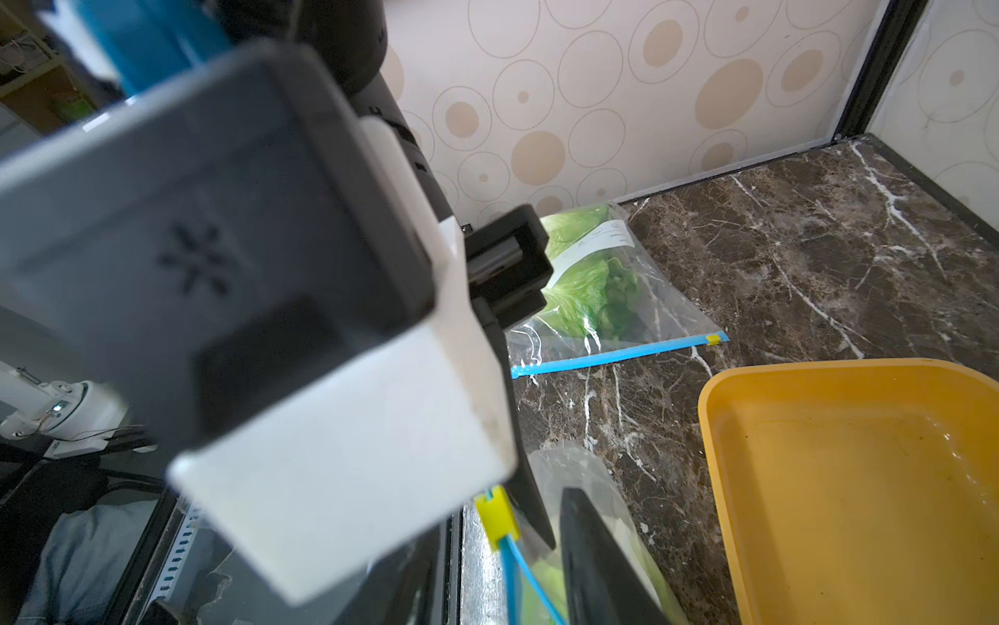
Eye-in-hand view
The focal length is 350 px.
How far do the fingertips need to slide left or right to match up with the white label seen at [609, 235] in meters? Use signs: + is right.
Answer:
0.148
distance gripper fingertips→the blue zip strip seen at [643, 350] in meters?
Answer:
0.365
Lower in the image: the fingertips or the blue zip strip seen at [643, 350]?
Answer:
the fingertips
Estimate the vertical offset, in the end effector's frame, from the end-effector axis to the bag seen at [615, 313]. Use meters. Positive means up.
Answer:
-0.113
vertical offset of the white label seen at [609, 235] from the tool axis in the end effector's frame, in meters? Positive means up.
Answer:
-0.040
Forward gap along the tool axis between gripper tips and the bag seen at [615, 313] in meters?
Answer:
0.332
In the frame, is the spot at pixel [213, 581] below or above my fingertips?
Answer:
below
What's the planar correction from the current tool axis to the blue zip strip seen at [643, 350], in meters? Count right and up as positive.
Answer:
0.171, -0.138
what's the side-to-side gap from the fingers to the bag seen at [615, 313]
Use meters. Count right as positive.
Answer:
0.146
